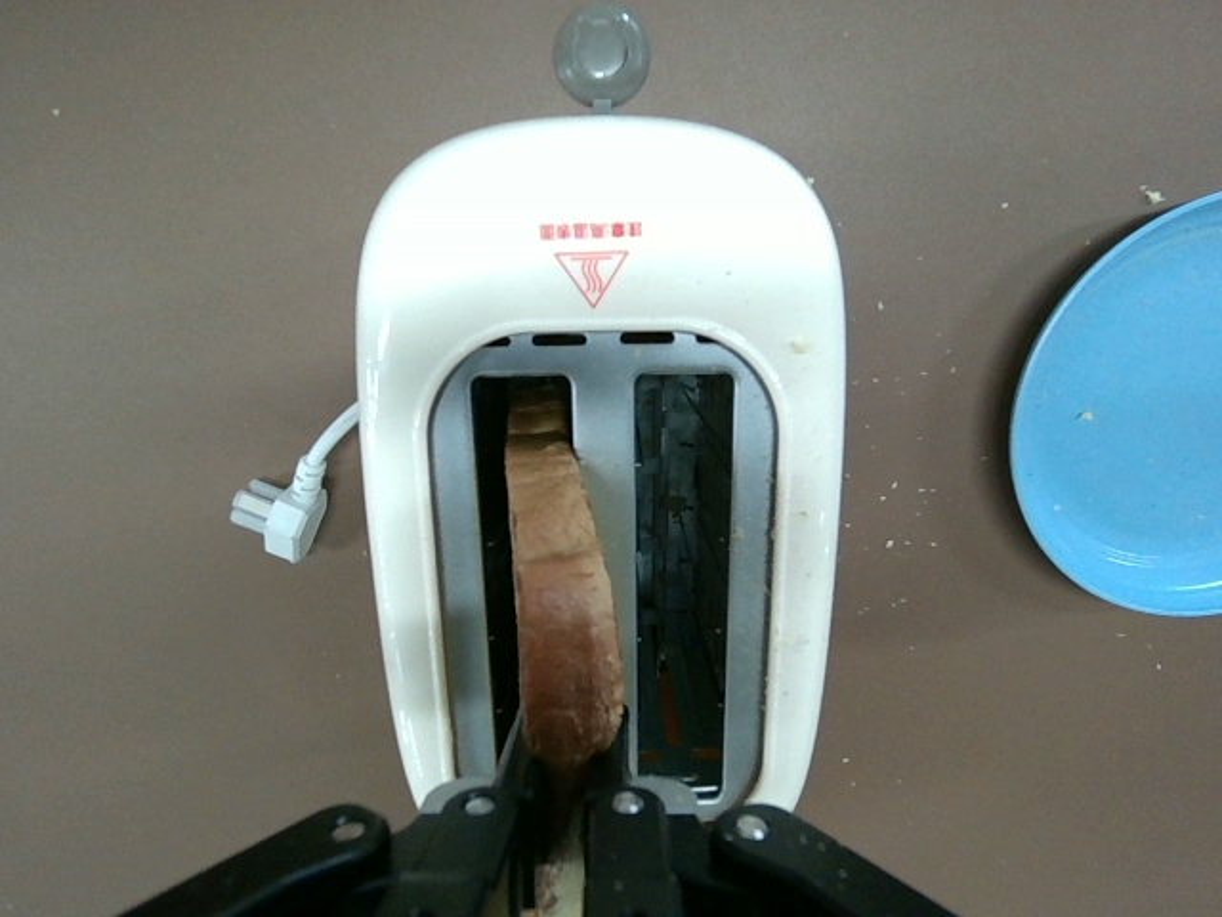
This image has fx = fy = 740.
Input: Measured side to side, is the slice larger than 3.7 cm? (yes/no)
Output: No
